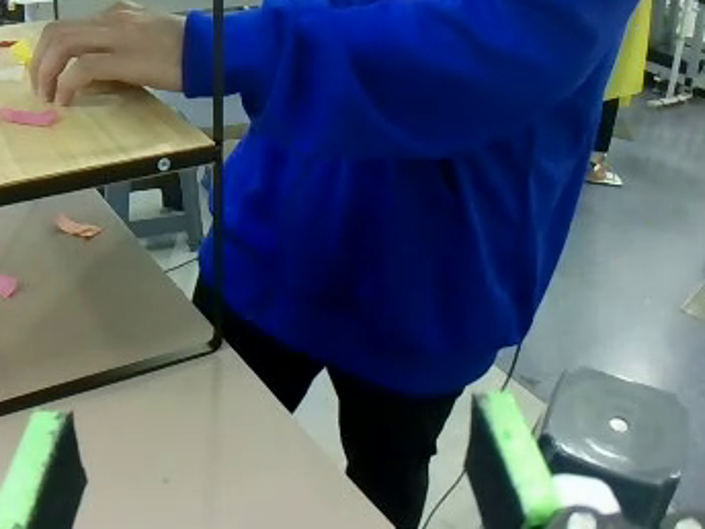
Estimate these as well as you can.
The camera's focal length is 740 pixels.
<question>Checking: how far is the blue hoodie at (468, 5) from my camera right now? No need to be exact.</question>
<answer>Along the camera's viewing axis, the blue hoodie at (468, 5) is 0.41 m out.</answer>
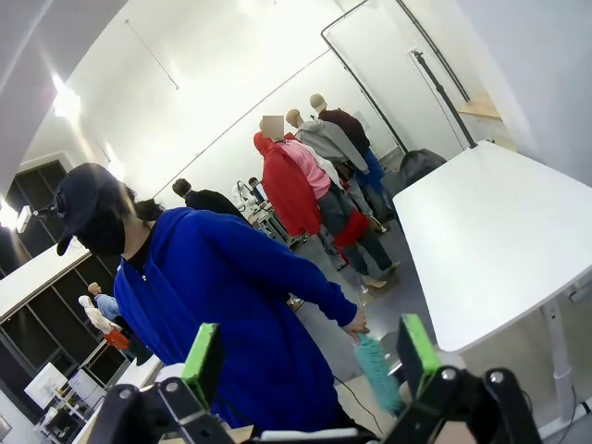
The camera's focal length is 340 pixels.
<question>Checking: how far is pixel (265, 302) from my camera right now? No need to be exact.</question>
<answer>Along the camera's viewing axis, pixel (265, 302) is 0.82 m out.</answer>
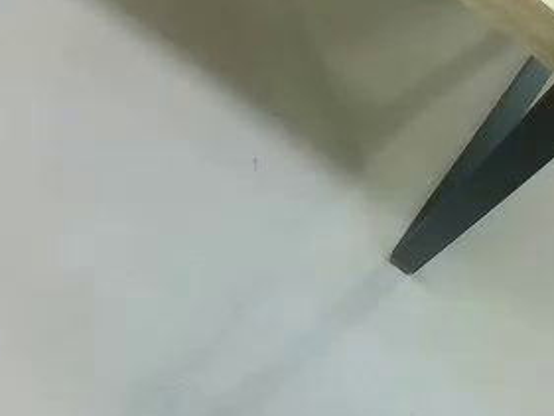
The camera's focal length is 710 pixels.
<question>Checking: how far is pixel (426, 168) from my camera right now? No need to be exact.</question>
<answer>Along the camera's viewing axis, pixel (426, 168) is 0.28 m out.</answer>
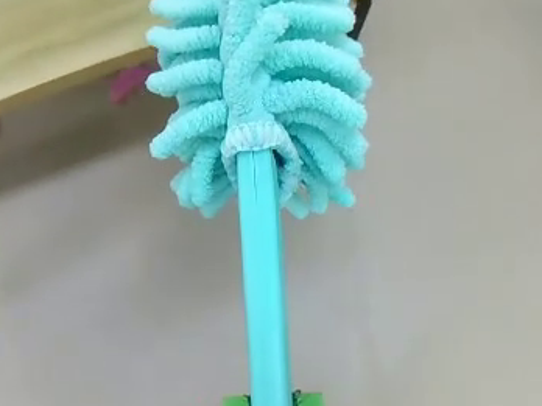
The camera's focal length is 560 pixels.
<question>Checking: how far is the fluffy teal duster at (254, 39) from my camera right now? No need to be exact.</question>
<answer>Along the camera's viewing axis, the fluffy teal duster at (254, 39) is 0.13 m out.</answer>
